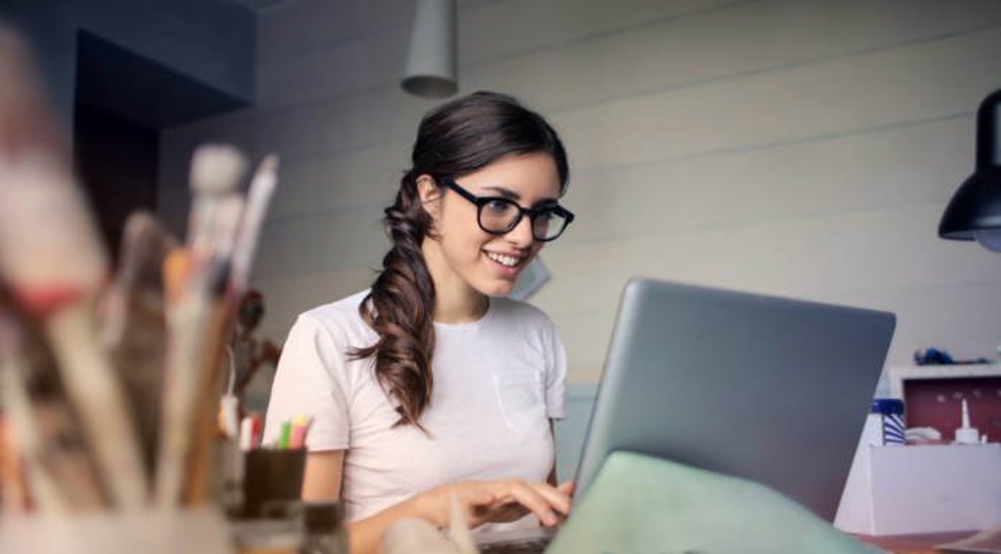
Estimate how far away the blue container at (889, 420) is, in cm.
118.1
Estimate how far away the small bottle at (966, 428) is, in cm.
120.7
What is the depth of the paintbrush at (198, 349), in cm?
31.1
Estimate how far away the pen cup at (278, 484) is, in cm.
46.8
